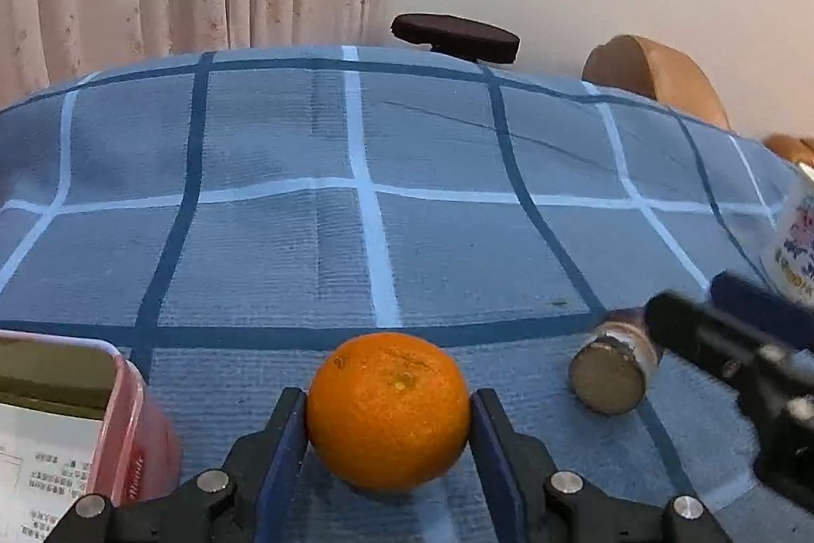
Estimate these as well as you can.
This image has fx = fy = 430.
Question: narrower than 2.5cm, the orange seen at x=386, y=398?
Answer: no

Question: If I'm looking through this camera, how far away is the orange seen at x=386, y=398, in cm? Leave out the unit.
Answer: 10.3

